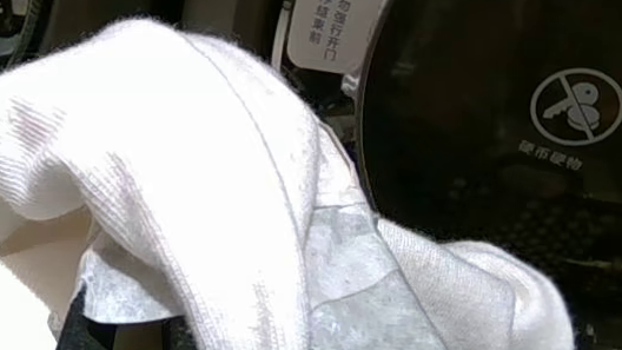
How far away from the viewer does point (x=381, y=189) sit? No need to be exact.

~56 centimeters

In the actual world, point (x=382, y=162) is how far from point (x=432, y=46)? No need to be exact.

~9 centimeters

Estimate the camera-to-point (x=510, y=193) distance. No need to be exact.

~56 centimeters

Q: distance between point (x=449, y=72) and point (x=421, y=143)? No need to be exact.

~6 centimeters

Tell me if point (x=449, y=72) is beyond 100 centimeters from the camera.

No

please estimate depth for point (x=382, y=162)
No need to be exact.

~55 centimeters

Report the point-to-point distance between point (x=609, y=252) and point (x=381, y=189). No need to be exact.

~16 centimeters

